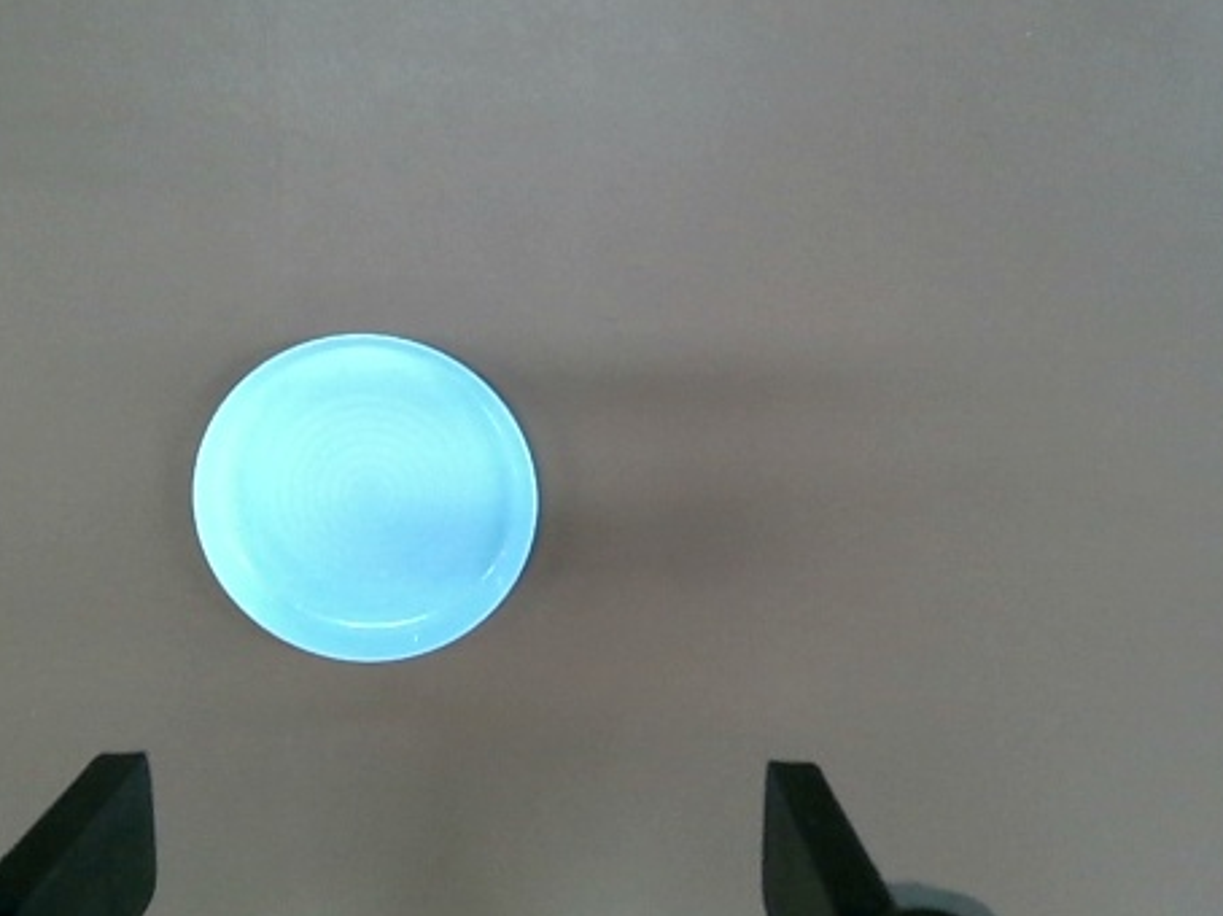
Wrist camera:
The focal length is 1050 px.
1. Estimate the pale blue plate's real width, not how big it looks in the image. [m] Round it.
0.19 m
2. What's the distance from my viewpoint to the pale blue plate? [m] Round it.
0.58 m
